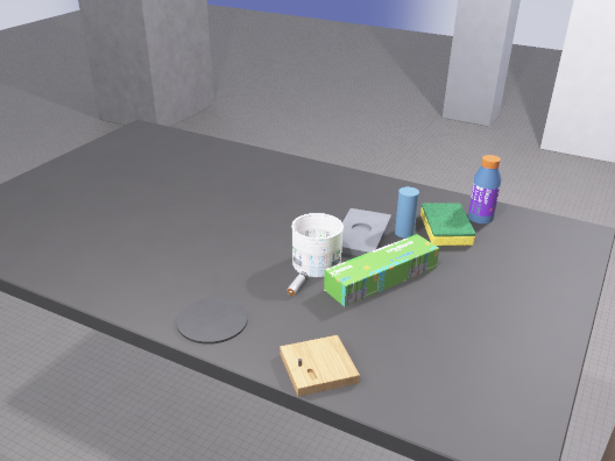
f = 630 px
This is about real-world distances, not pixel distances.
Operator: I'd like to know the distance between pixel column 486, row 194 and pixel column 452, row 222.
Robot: 3.3 in
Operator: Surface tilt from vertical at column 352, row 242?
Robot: 88 degrees
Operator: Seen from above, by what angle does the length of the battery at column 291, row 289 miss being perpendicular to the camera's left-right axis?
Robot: 23 degrees
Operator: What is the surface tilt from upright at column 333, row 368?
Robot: 90 degrees
